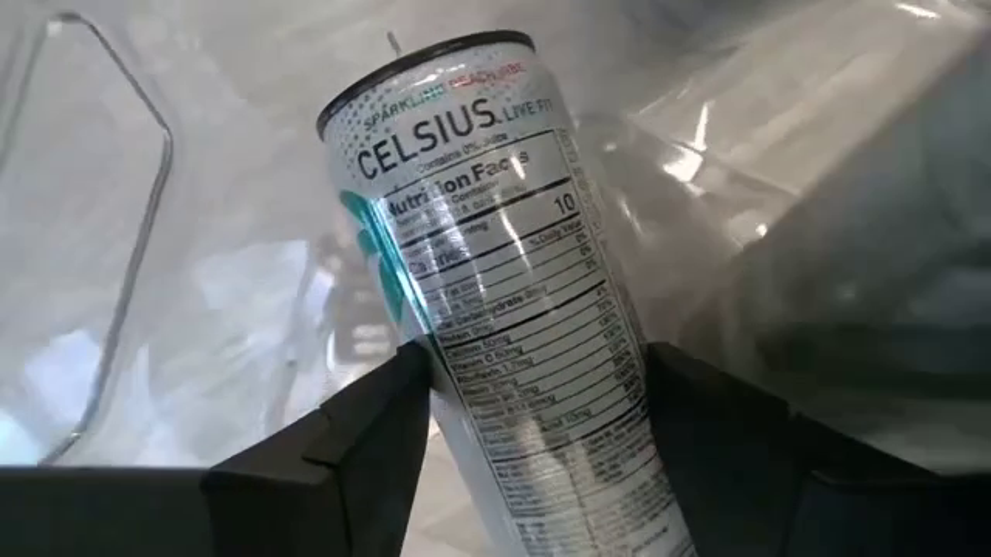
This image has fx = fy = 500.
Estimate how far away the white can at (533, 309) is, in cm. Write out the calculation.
Actual span ≈ 3.8 cm
Edge pixels: (424, 347), (613, 283)
Span in pixels = √((613 − 424)² + (347 − 283)²) = 200 px
Depth = focal length × actual span ÷ span in pixels = 500 × 3.8 ÷ 200 = 9.5 cm
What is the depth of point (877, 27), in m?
0.14
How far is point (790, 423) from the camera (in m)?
0.07
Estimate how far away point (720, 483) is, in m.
0.08
